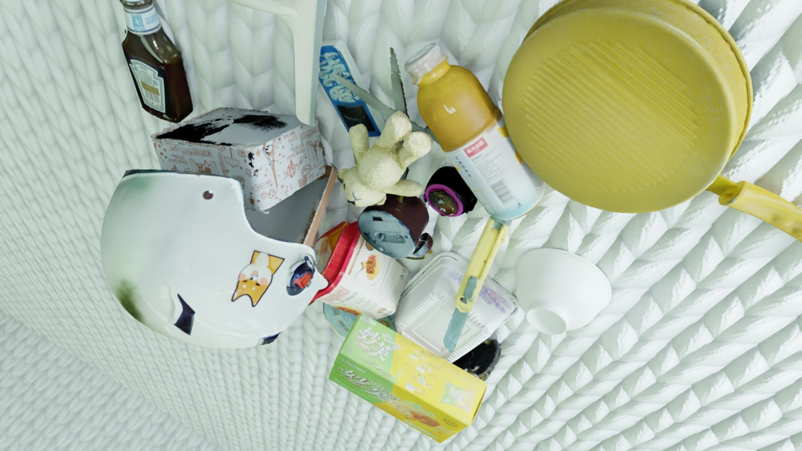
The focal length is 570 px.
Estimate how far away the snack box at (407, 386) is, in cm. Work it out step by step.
Edge pixels: (343, 344), (474, 418)
Real size ≈ 22.4 cm
Apparent size = √((474 - 343)² + (418 - 344)²) = 150 px
Depth = focal length · real size / apparent size = 570 · 22.4 / 150 = 85.1 cm
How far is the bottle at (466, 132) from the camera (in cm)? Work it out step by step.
Edge pixels: (417, 51), (525, 214)
Real size ≈ 19.3 cm
Apparent size = √((525 - 417)² + (214 - 51)²) = 196 px
Depth = focal length · real size / apparent size = 570 · 19.3 / 196 = 56.1 cm
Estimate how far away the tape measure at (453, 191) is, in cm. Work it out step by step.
Edge pixels: (437, 169), (467, 212)
Real size ≈ 6.1 cm
Apparent size = √((467 - 437)² + (212 - 169)²) = 52 px
Depth = focal length · real size / apparent size = 570 · 6.1 / 52 = 66.9 cm
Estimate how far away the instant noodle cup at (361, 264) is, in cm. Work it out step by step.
Edge pixels: (356, 222), (356, 314)
Real size ≈ 13.3 cm
Apparent size = 314 - 222 = 92 px
Depth = focal length · real size / apparent size = 570 · 13.3 / 92 = 82.4 cm
